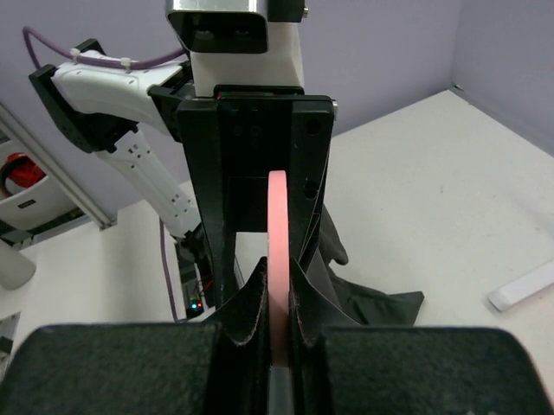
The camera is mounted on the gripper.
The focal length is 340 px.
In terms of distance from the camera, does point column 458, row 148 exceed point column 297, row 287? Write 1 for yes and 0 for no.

1

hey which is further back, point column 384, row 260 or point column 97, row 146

point column 384, row 260

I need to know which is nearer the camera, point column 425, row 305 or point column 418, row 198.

point column 425, row 305

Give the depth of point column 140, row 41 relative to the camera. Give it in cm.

65.8cm

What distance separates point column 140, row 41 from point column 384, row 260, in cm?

63.7cm

